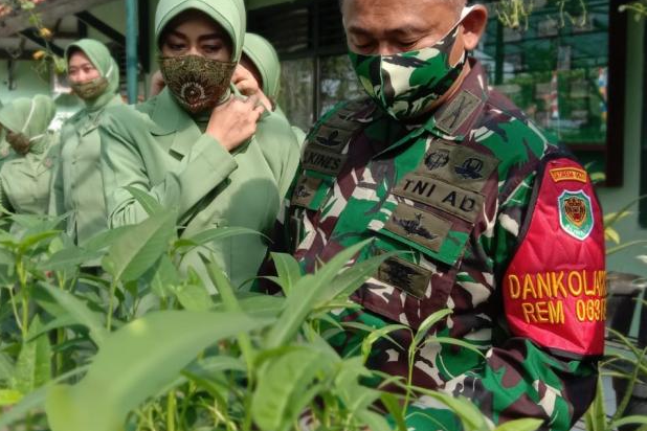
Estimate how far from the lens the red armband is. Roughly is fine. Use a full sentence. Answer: The red armband has a depth from the camera of 1.4m.
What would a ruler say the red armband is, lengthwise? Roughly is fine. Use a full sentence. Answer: The real-world length of the red armband comes to approximately 0.2m.
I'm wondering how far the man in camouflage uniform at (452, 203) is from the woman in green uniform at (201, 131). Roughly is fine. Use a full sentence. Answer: The distance of the woman in green uniform at (201, 131) from the man in camouflage uniform at (452, 203) is about 0.7m.
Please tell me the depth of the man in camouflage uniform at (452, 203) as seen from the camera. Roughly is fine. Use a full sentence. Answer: In this image, the depth of the man in camouflage uniform at (452, 203) is roughly 1.5m.
